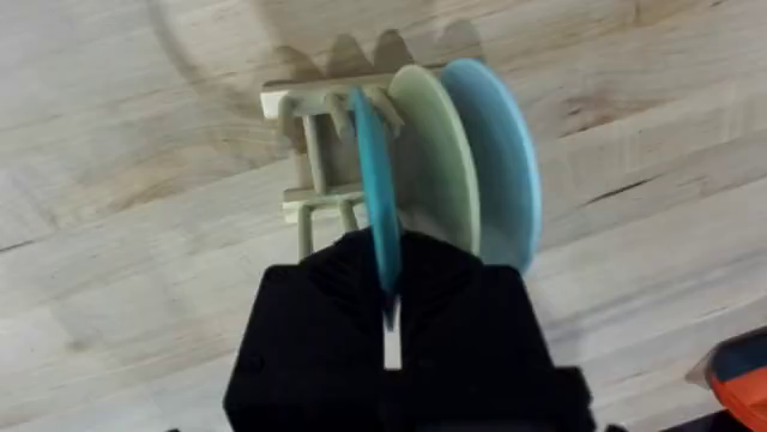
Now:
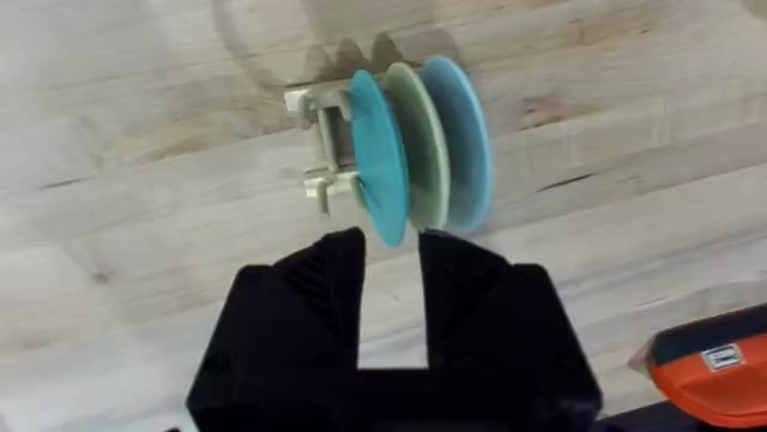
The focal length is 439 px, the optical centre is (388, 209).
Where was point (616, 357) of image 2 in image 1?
[672, 370]
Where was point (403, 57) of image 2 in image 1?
[415, 58]
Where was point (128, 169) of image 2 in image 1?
[90, 224]
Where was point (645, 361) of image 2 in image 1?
[704, 374]
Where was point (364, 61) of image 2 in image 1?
[368, 70]
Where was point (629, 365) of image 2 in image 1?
[686, 378]
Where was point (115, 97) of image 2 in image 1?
[60, 141]
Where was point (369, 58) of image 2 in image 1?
[374, 65]
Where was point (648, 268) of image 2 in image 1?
[711, 276]
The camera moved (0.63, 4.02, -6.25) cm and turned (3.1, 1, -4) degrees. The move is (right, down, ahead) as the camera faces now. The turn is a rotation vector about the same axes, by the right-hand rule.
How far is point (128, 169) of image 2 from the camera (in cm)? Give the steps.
Same point in image 1: (90, 224)
Lens distortion: small
With the camera's turn undone = (90, 224) rotated by (-3.1, -1, 4) degrees = (77, 227)
Parallax in y = 227 − 169 = 58 px
Pixels from centre = 227 − 209 = 18 px
Depth = (focal length × move down − pixels from centre × move ahead) ÷ parallax = (439 × 4.02 − 18 × (-6.25)) ÷ 58 = (1764.78 − (-112.5)) ÷ 58 = 1877.28 ÷ 58 = 32.4 cm
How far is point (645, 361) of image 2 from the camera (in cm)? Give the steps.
Same point in image 1: (704, 374)
Lens distortion: small
With the camera's turn undone = (704, 374) rotated by (-3.1, -1, 4) degrees = (687, 421)
Parallax in y = 421 − 361 = 60 px
Pixels from centre = 421 − 209 = 212 px
Depth = (focal length × move down − pixels from centre × move ahead) ÷ parallax = (439 × 4.02 − 212 × (-6.25)) ÷ 60 = (1764.78 − (-1325)) ÷ 60 = 3089.78 ÷ 60 = 51.5 cm
